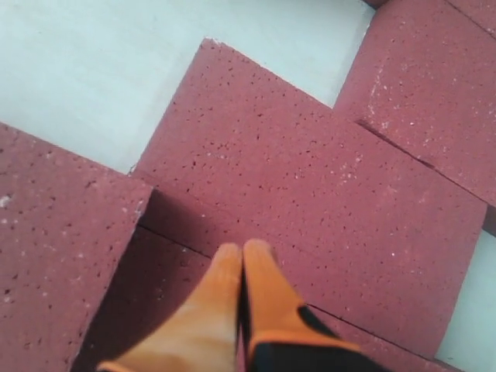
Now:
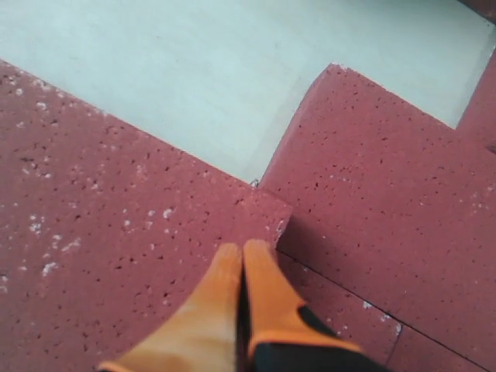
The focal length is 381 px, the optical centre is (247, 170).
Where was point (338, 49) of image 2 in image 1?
[220, 24]
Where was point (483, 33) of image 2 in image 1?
[357, 11]
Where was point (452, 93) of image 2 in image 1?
[330, 71]
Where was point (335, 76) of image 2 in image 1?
[209, 51]
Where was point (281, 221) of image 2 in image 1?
[140, 201]
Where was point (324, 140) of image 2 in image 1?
[200, 117]
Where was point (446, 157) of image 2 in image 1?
[318, 131]
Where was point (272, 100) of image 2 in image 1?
[152, 77]
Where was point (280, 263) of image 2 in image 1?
[157, 245]
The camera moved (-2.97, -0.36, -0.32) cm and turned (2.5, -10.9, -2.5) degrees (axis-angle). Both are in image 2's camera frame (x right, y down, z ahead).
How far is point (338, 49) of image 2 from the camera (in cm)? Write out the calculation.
Match in image 1: (220, 24)
Lens distortion: small
Corrected for the turn = (220, 24) rotated by (-2.5, 10.9, 2.5) degrees = (299, 43)
Shift in x = 299 - 338 = -39 px
Pixels from centre = 299 - 247 = 52 px
Depth = (focal length * move right - pixels from centre * move ahead) / shift = (381 * (-2.97) - 52 * (-0.32)) / (-39) = (-1131.57 - (-16.64)) / (-39) = -1114.93 / (-39) = 28.6 cm
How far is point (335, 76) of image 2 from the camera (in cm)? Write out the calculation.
Match in image 1: (209, 51)
Lens distortion: small
Corrected for the turn = (209, 51) rotated by (-2.5, 10.9, 2.5) degrees = (287, 69)
Shift in x = 287 - 335 = -48 px
Pixels from centre = 287 - 247 = 40 px
Depth = (focal length * move right - pixels from centre * move ahead) / shift = (381 * (-2.97) - 40 * (-0.32)) / (-48) = (-1131.57 - (-12.8)) / (-48) = -1118.77 / (-48) = 23.3 cm
